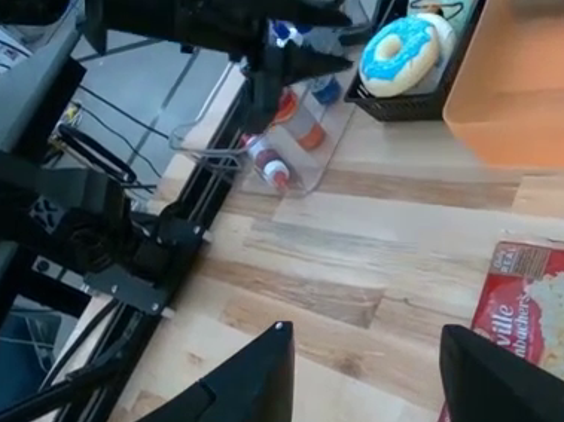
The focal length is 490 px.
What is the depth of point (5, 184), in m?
0.47
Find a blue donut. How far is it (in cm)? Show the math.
Pixel: (393, 67)
Edge pixels: (367, 87), (430, 24)
Apparent span = √((430 - 367)² + (87 - 24)²) = 89 px
Actual span ≈ 8.2 cm
Distance from the camera = focal length × actual span / apparent span = 490 × 8.2 / 89 = 45.1 cm
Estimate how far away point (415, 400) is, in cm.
37.8
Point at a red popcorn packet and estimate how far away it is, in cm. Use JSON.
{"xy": [563, 294], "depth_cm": 33.7}
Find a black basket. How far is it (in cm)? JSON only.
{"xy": [420, 107], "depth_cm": 47.9}
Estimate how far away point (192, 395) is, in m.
0.07
